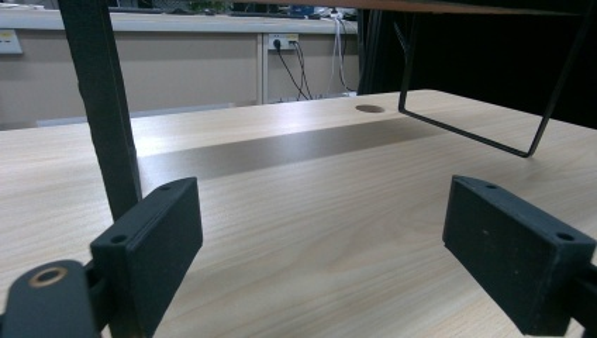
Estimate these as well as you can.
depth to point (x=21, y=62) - 1.046 m
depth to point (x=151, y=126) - 0.311 m
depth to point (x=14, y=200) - 0.188 m
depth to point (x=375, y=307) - 0.125 m
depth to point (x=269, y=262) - 0.146 m
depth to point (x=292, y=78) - 1.467 m
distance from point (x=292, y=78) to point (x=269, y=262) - 1.407 m
